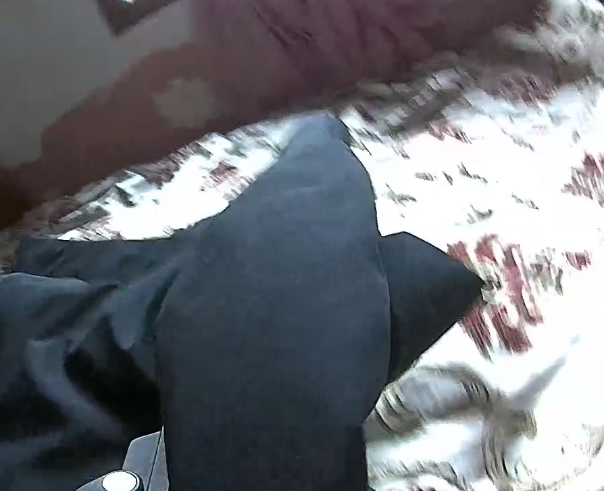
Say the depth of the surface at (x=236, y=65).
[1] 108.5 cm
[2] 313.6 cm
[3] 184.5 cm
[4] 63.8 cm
[1]
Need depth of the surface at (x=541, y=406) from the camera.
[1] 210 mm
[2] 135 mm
[1]
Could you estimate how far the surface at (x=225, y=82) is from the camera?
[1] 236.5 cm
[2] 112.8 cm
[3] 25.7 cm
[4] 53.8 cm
[2]
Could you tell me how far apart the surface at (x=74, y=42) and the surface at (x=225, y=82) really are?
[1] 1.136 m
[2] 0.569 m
[2]
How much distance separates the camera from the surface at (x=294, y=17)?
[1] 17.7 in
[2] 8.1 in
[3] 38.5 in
[3]
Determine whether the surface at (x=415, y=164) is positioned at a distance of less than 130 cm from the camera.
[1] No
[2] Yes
[2]
